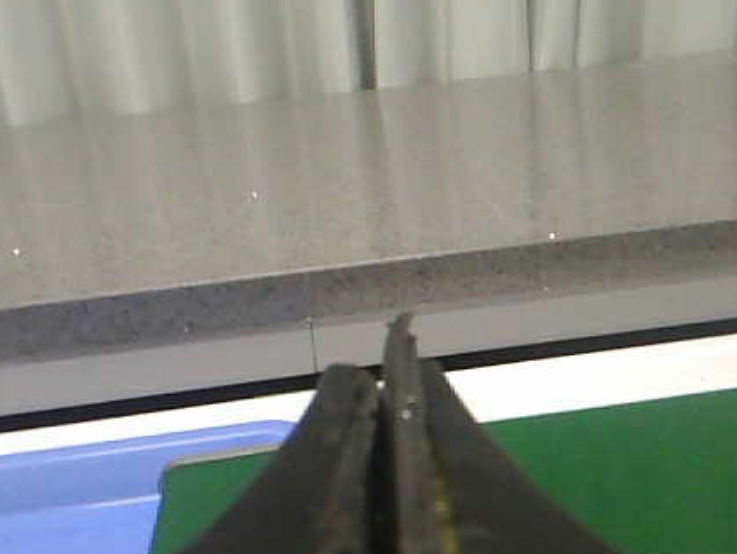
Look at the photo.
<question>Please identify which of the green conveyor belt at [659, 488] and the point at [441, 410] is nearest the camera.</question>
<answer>The point at [441, 410]</answer>
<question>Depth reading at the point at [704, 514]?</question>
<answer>14.5 inches</answer>
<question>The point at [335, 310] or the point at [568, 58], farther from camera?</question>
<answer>The point at [568, 58]</answer>
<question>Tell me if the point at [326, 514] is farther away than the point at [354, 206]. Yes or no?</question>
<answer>No</answer>
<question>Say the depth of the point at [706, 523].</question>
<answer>14.3 inches</answer>
